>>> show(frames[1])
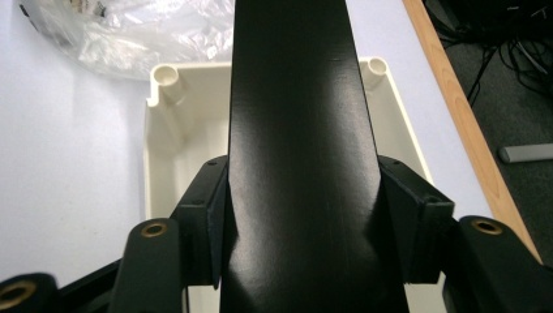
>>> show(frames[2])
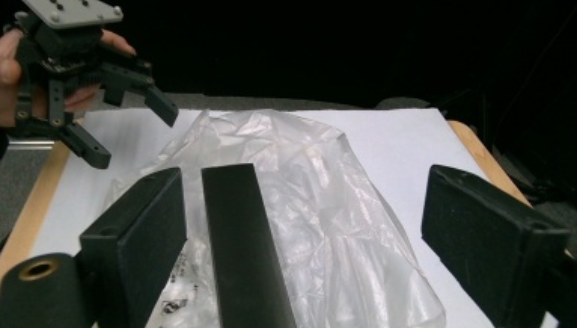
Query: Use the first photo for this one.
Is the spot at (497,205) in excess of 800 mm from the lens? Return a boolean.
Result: false
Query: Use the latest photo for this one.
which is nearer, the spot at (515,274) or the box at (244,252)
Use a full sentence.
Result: Out of the spot at (515,274) and the box at (244,252), closest to the camera is the spot at (515,274).
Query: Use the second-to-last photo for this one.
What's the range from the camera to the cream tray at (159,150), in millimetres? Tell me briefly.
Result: The cream tray at (159,150) sits 243 mm from the camera.
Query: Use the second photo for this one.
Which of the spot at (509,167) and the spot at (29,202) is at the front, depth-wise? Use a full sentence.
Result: In the depth comparison of the spot at (509,167) and the spot at (29,202), the closer one is the spot at (29,202).
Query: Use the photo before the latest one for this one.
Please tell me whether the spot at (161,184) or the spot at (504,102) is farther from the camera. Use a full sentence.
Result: For the spot at (161,184) versus the spot at (504,102), the deeper object is the spot at (504,102).
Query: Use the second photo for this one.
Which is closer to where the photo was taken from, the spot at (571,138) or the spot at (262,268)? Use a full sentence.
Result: The nearer to the camera, of the spot at (571,138) and the spot at (262,268), is the spot at (262,268).
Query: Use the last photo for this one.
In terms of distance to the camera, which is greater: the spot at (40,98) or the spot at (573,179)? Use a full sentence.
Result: From the camera's viewpoint, the farther of the spot at (40,98) and the spot at (573,179) is the spot at (573,179).
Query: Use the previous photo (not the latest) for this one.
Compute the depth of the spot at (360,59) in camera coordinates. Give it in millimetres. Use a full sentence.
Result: The camera sees the spot at (360,59) at a depth of 243 mm.
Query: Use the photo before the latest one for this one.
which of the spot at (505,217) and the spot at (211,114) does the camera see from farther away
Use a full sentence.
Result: Of the spot at (505,217) and the spot at (211,114), the more remote from the camera is the spot at (505,217).
